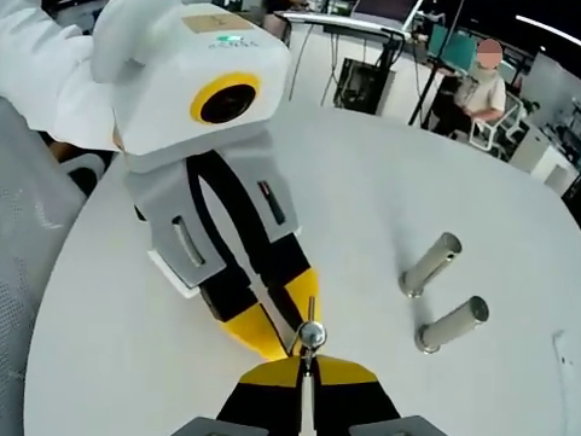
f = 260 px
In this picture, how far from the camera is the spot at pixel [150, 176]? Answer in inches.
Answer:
4.2 inches
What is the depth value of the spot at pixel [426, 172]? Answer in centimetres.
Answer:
33.8 centimetres
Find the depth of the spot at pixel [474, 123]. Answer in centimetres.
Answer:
157.3 centimetres
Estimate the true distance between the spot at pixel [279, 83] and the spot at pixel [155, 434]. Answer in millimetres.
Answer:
199 millimetres
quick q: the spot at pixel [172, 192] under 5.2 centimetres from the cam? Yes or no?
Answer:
no
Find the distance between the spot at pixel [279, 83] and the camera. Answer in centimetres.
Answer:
9.3 centimetres
